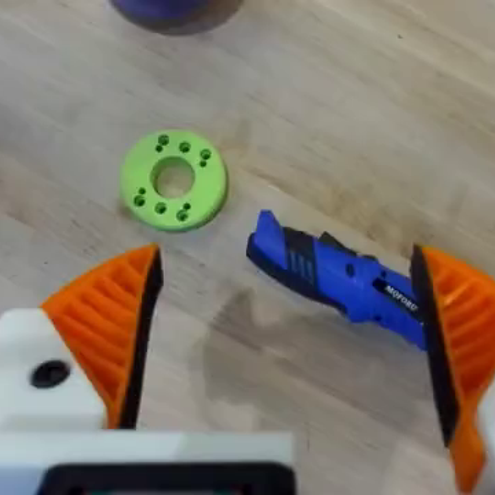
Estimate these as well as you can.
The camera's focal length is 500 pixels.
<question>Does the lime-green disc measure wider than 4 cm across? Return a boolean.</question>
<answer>True</answer>
